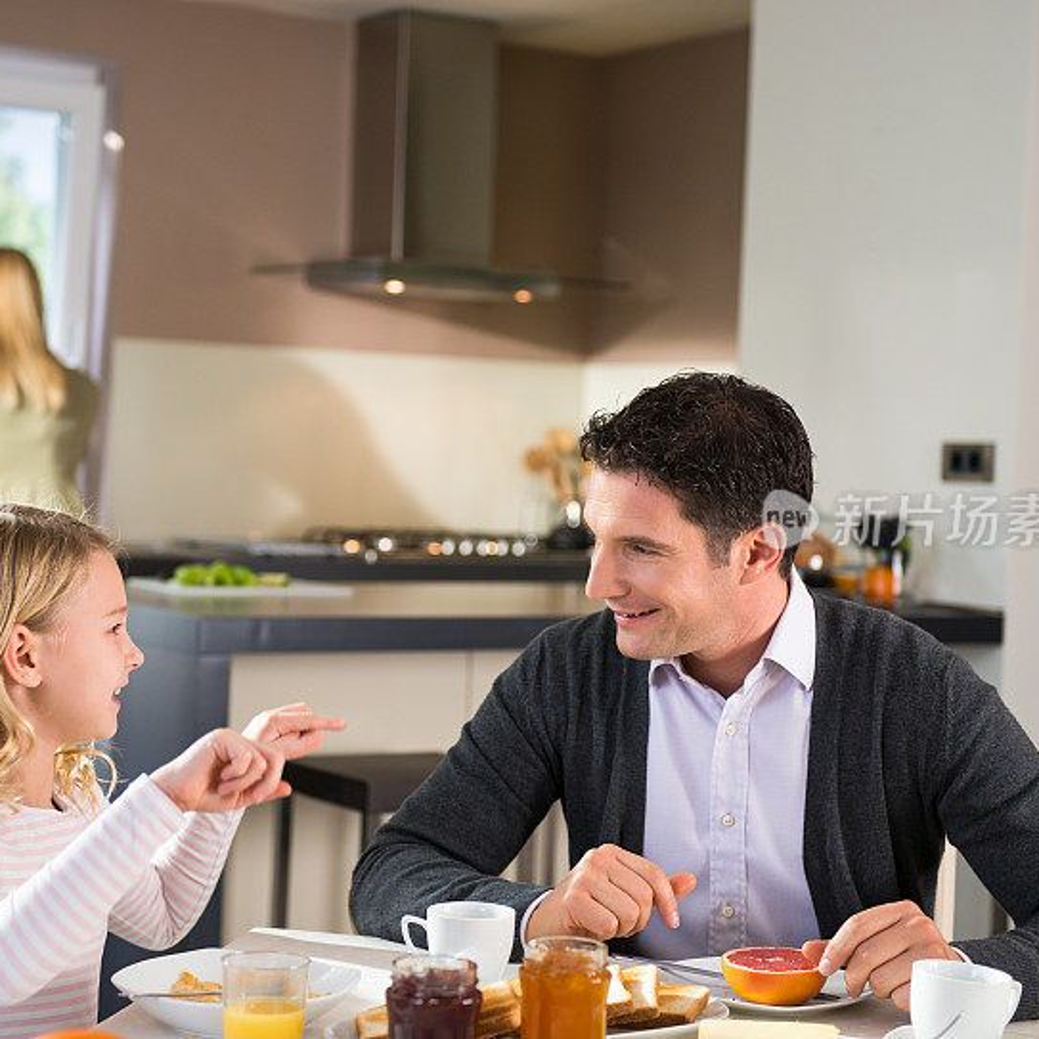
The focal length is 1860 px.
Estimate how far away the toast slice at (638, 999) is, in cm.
137.7
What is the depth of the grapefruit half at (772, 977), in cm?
145.0
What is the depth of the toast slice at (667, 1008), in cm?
138.7
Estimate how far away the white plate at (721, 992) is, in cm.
146.6
